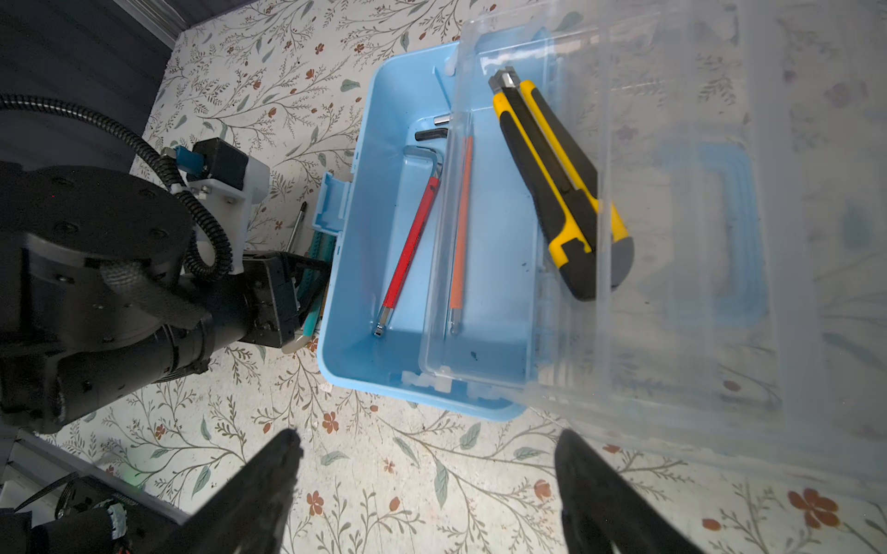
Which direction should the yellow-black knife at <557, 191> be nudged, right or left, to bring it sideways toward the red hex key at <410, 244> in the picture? left
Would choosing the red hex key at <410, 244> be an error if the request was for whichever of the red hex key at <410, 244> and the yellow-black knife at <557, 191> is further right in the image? yes
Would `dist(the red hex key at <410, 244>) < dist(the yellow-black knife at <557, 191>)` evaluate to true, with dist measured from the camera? no
